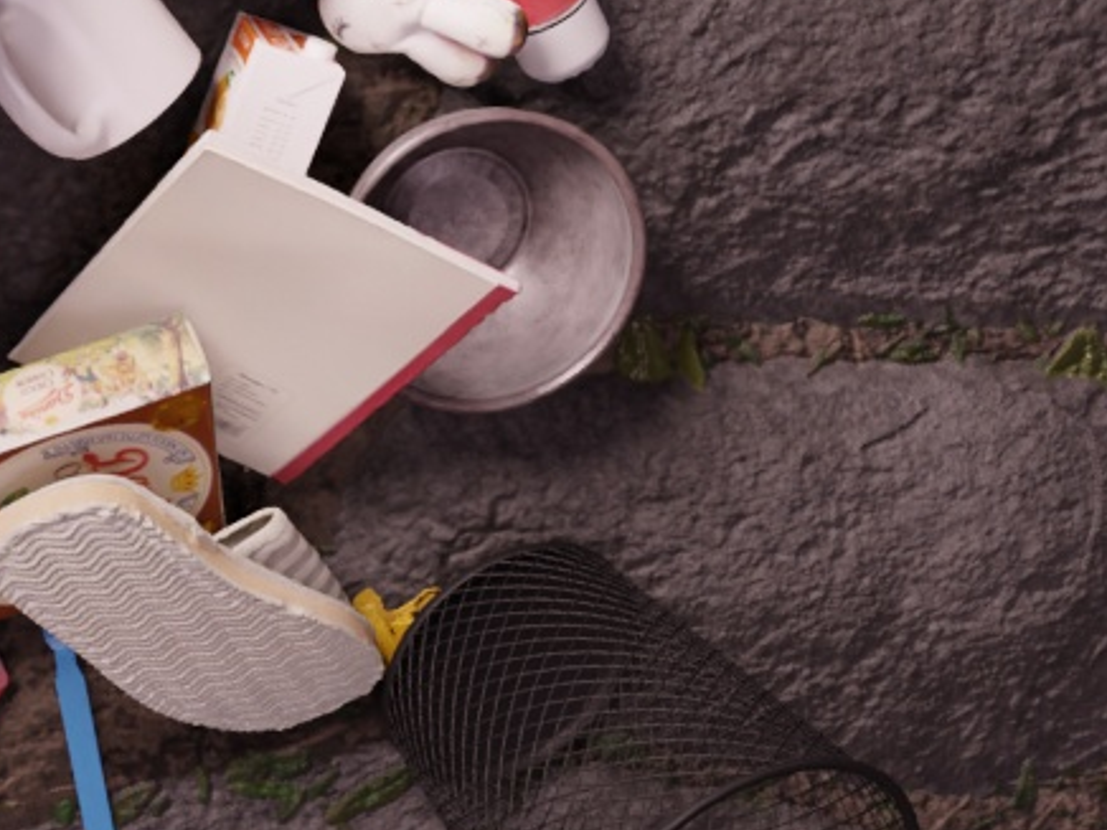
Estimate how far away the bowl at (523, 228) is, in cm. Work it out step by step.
Endpoints: (498, 108), (498, 411)
Real size ≈ 14.0 cm
Apparent size = 411 - 108 = 303 px
Focal length ≈ 2330 px
Distance = focal length × real size / apparent size = 2330 × 14.0 / 303 = 107.7 cm
